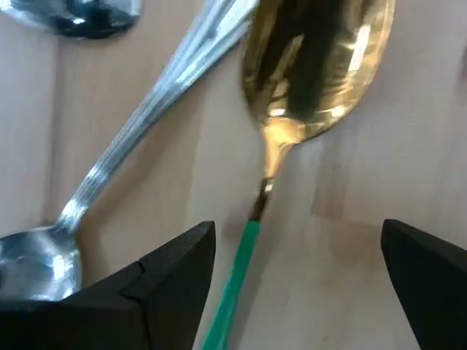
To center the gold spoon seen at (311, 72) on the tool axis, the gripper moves 3 mm to the right and 53 mm up.
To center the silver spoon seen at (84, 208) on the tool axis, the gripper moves 75 mm to the left and 8 mm up.
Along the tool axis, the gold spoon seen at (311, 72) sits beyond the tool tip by 12 mm.
